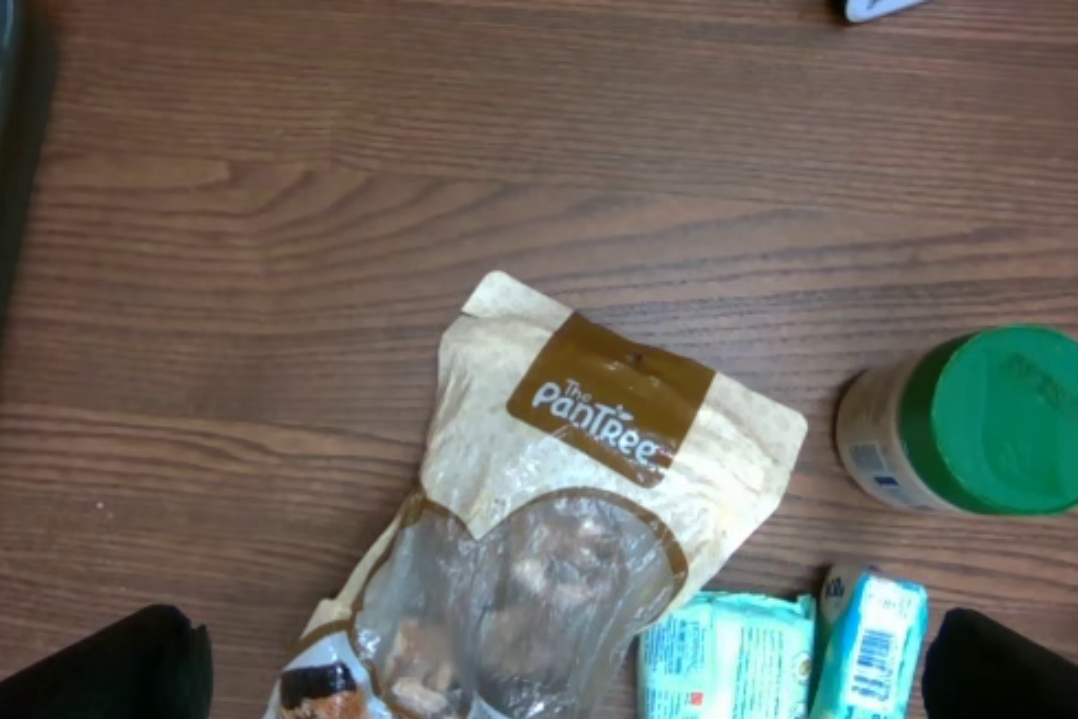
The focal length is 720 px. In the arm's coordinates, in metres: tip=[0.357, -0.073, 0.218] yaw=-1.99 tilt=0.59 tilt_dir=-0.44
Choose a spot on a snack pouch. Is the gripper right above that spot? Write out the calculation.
Snack pouch: at (729, 649)
Where the gripper would land: (531, 549)
Gap right in the image ≈ 0.080 m
Gap up in the image ≈ -0.040 m
Image right, in the arm's axes = (cos(yaw), sin(yaw)) = (cos(-1.99), sin(-1.99)) = (-0.407, -0.913)
Image up, in the arm's axes = (-sin(yaw), cos(yaw)) = (0.913, -0.407)
Move = gap right × image right + gap up × image up = 0.080 × (-0.407, -0.913) + (-0.040) × (0.913, -0.407) = (-0.069, -0.057) m
Goal = tip + move = (0.357, -0.073) + (-0.069, -0.057) = (0.288, -0.130) m
Distance to move = √((-0.069)² + (-0.057)²) = 0.089 m
Lined up (within 0.02 m)? 0.089 ≥ 0.02, so no
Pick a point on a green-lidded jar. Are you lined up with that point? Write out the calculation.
Green-lidded jar: at (977, 427)
Where the gripper would land: (531, 549)
Gap right in the image ≈ 0.151 m
Gap up in the image ≈ 0.045 m
Image right, in the arm's axes = (cos(yaw), sin(yaw)) = (cos(-1.99), sin(-1.99)) = (-0.407, -0.913)
Image up, in the arm's axes = (-sin(yaw), cos(yaw)) = (0.913, -0.407)
Move = gap right × image right + gap up × image up = 0.151 × (-0.407, -0.913) + 0.045 × (0.913, -0.407) = (-0.020, -0.156) m
Goal = tip + move = (0.357, -0.073) + (-0.020, -0.156) = (0.337, -0.229) m
Distance to move = √((-0.020)² + (-0.156)²) = 0.157 m
Lined up (within 0.02 m)? 0.157 ≥ 0.02, so no
